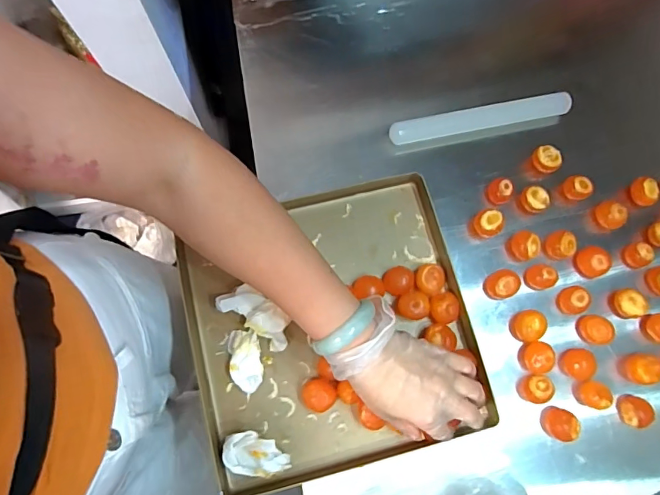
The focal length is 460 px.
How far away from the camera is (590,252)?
0.515 metres

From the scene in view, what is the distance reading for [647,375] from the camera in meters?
0.475

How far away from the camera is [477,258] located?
52.1 centimetres

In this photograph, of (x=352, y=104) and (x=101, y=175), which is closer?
(x=101, y=175)

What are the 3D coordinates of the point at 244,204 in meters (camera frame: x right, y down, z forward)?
(-0.057, -0.029, 0.302)

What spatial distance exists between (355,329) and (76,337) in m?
0.214

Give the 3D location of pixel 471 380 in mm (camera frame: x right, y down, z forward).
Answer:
(127, 119, 409)

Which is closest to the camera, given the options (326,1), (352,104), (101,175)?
(101,175)

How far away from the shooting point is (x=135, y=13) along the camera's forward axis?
0.615 m

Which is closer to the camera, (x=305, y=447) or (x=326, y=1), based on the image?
(x=305, y=447)

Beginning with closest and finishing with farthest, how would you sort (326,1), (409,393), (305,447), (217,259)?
(217,259)
(409,393)
(305,447)
(326,1)

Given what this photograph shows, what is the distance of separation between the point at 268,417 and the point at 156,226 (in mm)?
949

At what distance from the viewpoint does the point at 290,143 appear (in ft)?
3.665

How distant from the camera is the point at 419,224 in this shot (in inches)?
20.52

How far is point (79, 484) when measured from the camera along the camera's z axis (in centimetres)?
33.1

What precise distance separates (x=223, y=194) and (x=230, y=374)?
0.234 metres

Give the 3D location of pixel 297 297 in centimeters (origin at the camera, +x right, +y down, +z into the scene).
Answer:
(-2.5, 3.8, 34.5)

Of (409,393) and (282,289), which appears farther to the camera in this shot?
(409,393)

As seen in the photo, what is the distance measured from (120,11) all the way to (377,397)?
591mm

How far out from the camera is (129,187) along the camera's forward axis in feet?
0.881

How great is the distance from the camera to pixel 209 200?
0.298 meters

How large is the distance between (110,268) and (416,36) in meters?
0.702

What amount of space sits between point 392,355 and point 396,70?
0.750 meters
